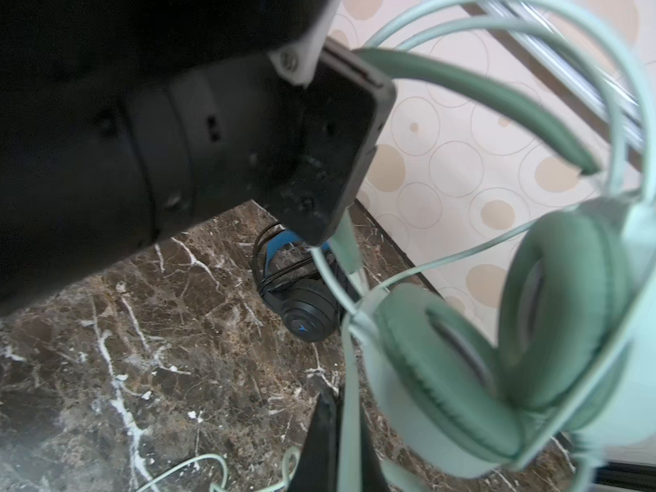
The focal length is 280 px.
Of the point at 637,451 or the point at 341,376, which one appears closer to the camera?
the point at 341,376

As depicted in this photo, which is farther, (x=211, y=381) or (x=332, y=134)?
(x=211, y=381)

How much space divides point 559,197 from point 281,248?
482 millimetres

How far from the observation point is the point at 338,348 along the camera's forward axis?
1.635 ft

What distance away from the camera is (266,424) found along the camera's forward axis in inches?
16.07

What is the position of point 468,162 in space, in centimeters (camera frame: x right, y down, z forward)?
(26.0, -14.3, 49.7)

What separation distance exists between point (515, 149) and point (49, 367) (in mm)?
716

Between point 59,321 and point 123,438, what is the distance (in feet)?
0.550

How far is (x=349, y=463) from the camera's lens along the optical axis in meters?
0.062

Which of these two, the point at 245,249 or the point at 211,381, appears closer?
the point at 211,381

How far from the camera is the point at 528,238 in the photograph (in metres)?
0.147

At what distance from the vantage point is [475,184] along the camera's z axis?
1.660 ft

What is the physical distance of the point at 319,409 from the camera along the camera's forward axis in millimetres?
81

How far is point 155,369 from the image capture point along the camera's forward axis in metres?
0.393

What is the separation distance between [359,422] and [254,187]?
0.253 feet

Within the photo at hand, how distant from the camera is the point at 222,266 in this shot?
1.609 ft

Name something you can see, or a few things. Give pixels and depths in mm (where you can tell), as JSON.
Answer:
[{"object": "mint-green headphones", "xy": [447, 366]}, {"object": "black headphones", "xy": [307, 317], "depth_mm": 418}]

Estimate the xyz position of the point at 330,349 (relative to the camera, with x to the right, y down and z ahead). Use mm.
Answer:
(6, 173, 492)
